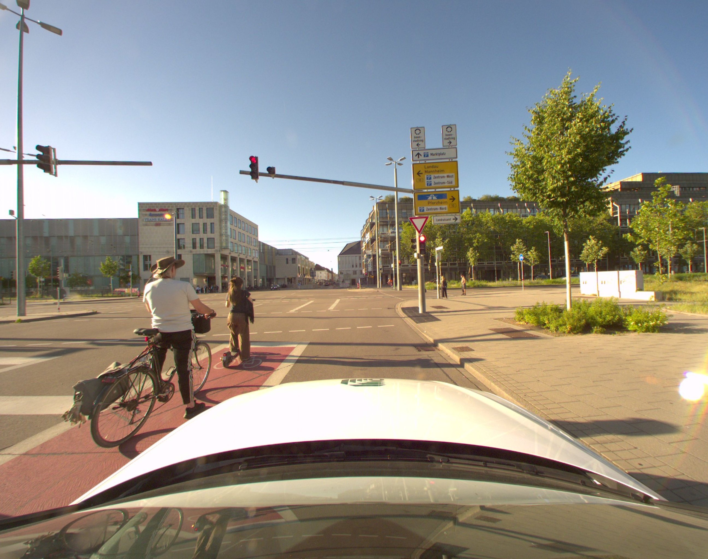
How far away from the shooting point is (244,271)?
252ft

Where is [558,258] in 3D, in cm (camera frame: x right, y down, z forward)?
(5247, -512, 6950)

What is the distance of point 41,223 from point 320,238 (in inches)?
2762

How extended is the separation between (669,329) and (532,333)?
2.88 m

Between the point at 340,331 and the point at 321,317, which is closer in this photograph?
the point at 340,331

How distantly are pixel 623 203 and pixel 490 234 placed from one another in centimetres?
4459

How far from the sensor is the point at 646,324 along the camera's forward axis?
19.1ft

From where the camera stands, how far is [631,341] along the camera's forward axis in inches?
203

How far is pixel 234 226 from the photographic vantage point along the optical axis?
70.5 metres

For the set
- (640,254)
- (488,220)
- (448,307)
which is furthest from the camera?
(488,220)

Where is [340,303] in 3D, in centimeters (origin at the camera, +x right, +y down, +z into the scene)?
(-114, 160, 1661)

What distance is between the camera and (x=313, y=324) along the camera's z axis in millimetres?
8961

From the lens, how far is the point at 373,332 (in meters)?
7.58

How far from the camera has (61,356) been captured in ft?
17.9

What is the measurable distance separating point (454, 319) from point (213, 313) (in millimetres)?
7616

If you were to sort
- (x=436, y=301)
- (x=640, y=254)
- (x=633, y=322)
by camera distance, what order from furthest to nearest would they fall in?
(x=640, y=254) → (x=436, y=301) → (x=633, y=322)

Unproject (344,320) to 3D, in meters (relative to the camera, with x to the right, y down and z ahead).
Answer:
(-0.52, 1.53, 9.70)

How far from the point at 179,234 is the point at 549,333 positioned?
237 feet

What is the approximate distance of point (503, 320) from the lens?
8.35 m

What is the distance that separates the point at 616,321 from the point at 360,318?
7.17 m

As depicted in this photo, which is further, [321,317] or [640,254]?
[640,254]

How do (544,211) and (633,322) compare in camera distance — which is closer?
(633,322)

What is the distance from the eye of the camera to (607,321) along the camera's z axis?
21.0ft
